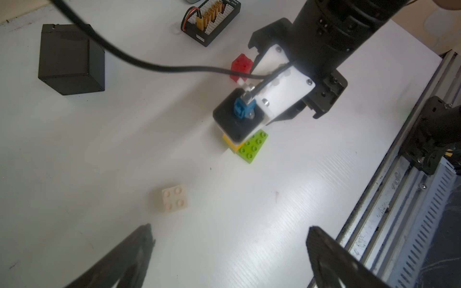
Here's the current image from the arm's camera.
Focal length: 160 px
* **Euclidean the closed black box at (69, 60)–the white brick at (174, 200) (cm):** 26.6
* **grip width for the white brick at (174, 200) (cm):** 3.2
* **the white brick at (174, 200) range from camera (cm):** 22.1
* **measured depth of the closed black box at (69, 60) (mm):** 253
